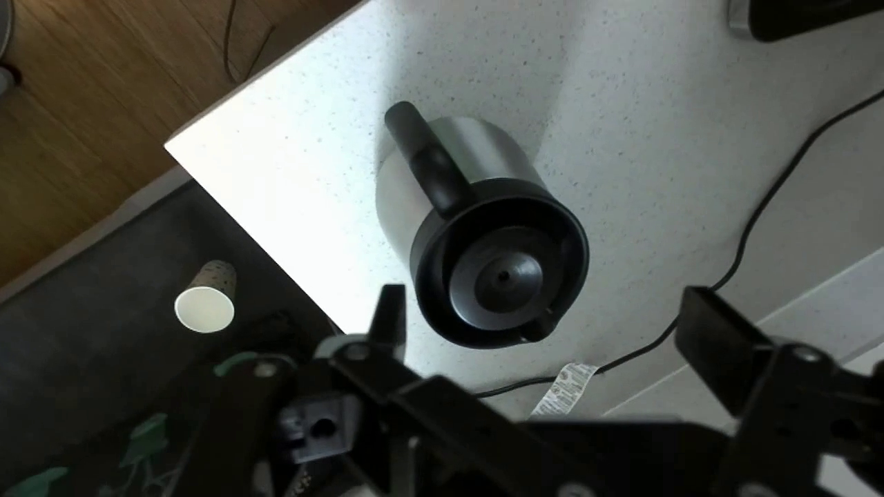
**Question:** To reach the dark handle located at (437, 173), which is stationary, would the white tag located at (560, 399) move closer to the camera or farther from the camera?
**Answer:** closer

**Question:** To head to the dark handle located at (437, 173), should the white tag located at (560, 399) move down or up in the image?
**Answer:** up

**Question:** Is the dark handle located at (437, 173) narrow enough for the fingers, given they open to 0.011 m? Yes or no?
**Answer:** No.

